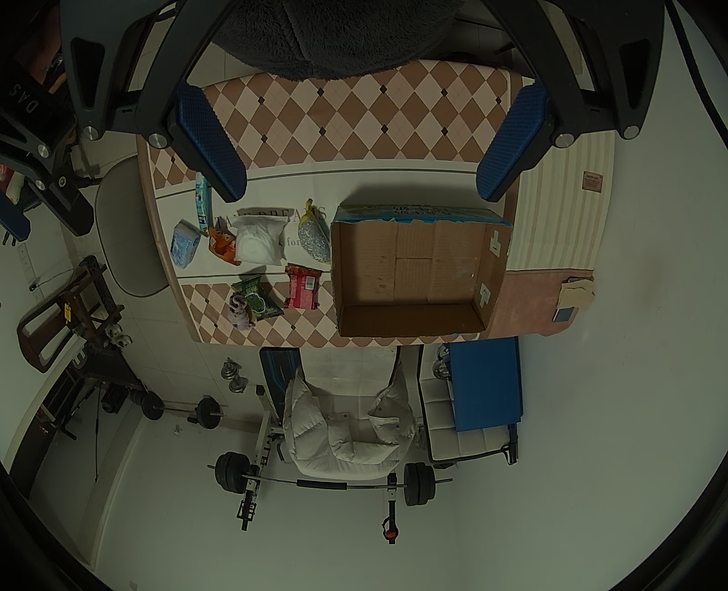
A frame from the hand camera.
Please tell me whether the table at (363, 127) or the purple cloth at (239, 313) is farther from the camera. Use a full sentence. Of the table at (363, 127) and the purple cloth at (239, 313), the one farther from the camera is the purple cloth.
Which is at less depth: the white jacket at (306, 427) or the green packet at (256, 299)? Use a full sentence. Between the white jacket at (306, 427) and the green packet at (256, 299), the one closer to the camera is the green packet.
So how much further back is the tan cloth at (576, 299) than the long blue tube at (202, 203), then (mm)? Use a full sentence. From the viewpoint, the tan cloth at (576, 299) is farther than the long blue tube at (202, 203) by approximately 121 mm.
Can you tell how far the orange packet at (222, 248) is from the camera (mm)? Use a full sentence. The estimated depth of the orange packet at (222, 248) from the camera is 558 mm.
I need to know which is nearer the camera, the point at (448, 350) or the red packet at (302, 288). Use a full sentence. Checking the point at (448, 350) against the red packet at (302, 288), the one with less depth is the red packet at (302, 288).
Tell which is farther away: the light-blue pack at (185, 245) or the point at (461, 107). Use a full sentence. Of the light-blue pack at (185, 245) and the point at (461, 107), the one sitting further away is the light-blue pack at (185, 245).
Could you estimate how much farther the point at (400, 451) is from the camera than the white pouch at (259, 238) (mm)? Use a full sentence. Behind the white pouch at (259, 238), at a greater camera distance, sits the point at (400, 451), by 535 mm.
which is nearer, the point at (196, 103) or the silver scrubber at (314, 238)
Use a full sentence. Between the point at (196, 103) and the silver scrubber at (314, 238), the one more in the foreground is the point at (196, 103).
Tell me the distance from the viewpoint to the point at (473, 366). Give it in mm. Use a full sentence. The distance from the camera to the point at (473, 366) is 1042 mm.
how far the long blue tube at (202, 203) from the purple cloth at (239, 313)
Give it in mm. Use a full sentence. distance from the long blue tube at (202, 203) to the purple cloth at (239, 313) is roughly 281 mm
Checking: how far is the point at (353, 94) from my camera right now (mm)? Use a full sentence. The camera depth at the point at (353, 94) is 438 mm.
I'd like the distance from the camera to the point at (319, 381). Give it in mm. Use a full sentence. Looking through the camera, the point at (319, 381) is about 1250 mm away.
